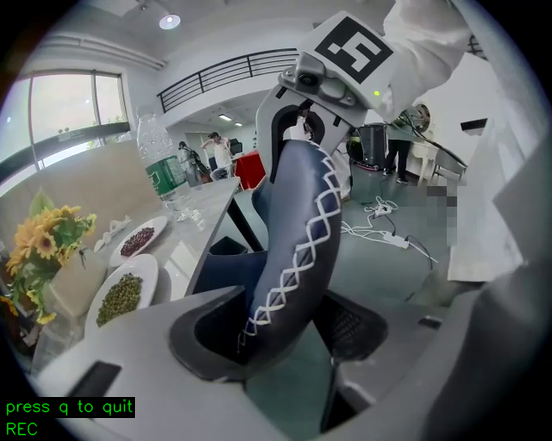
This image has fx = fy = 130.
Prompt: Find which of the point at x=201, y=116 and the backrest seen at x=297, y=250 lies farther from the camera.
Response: The point at x=201, y=116.

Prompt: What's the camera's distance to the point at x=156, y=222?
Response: 23.2 centimeters.

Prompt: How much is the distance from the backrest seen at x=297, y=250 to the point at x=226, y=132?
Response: 601.1 centimeters.

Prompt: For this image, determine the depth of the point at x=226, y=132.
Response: 442.9 centimeters.

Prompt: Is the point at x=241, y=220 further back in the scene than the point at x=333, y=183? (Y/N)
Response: Y.

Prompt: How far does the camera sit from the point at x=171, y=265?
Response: 13.0 centimeters.

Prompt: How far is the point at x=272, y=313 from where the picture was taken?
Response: 7.3 centimeters.

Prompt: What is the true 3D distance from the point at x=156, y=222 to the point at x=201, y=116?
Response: 512.3 centimeters.

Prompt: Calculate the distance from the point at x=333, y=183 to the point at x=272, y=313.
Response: 9.3 centimeters.

